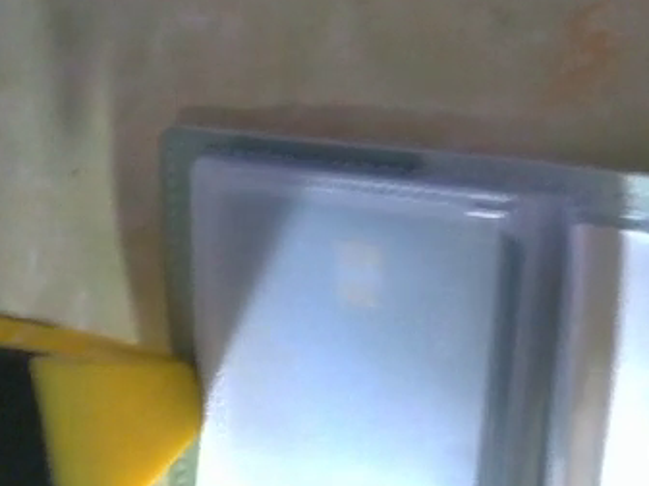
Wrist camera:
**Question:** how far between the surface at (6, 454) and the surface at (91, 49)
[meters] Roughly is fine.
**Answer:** 0.09 m

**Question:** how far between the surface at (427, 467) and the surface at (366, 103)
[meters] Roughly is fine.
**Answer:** 0.06 m

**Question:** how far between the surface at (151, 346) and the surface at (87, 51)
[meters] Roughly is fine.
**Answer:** 0.07 m

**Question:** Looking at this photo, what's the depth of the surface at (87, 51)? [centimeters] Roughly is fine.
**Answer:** 17 cm

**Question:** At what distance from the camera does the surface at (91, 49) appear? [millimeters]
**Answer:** 167 mm

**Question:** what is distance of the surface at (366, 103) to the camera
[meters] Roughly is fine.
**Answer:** 0.13 m

